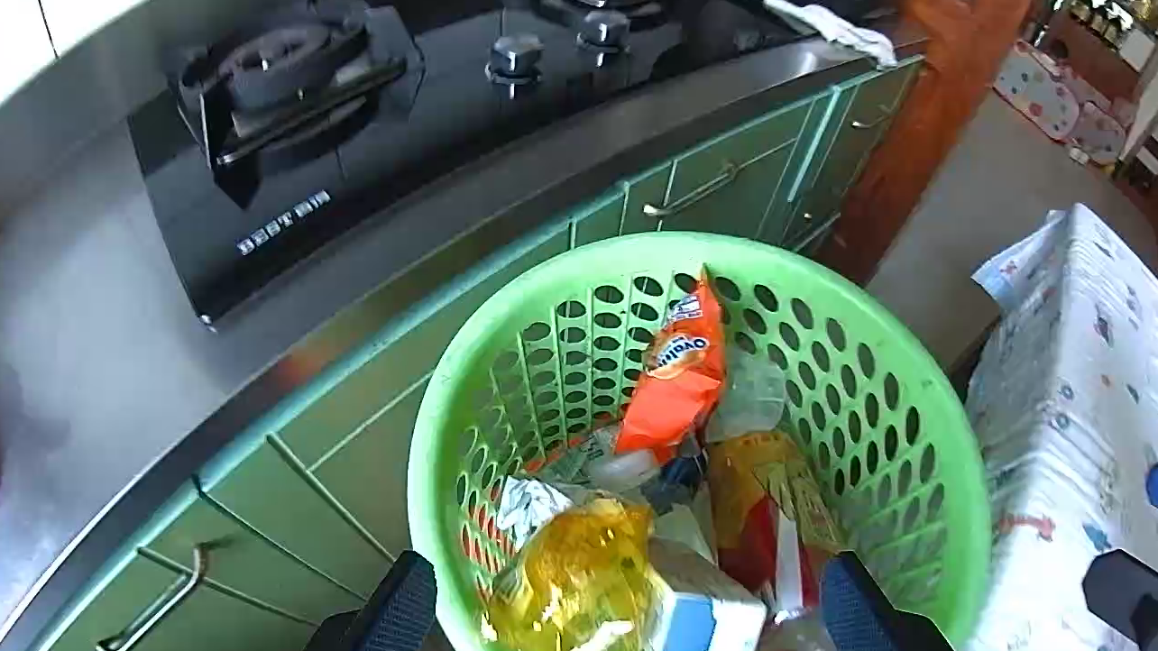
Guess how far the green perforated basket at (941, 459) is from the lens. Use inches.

Roughly 10.2 inches from the viewpoint.

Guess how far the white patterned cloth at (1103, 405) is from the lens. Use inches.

Roughly 12.0 inches from the viewpoint.

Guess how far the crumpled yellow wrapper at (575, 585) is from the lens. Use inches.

Roughly 7.4 inches from the viewpoint.

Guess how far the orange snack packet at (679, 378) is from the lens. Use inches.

Roughly 10.1 inches from the viewpoint.

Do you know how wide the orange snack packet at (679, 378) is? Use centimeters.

Close to 4.1 centimeters.

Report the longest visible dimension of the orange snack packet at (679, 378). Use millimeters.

Somewhere around 91 millimeters.

